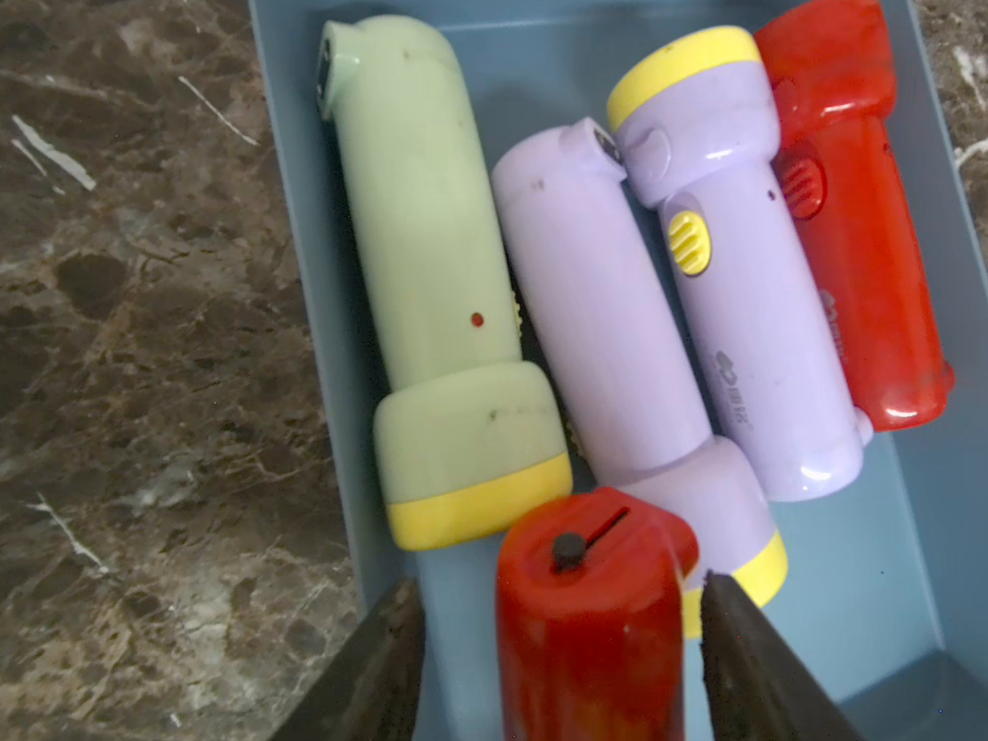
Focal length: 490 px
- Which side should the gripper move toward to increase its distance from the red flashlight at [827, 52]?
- Left
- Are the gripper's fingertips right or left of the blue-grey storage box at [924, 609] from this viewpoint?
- Left
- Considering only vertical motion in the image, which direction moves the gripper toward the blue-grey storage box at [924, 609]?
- Down
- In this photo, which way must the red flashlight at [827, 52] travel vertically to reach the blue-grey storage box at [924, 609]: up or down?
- Down
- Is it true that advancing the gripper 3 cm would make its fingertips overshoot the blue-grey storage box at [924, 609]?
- No
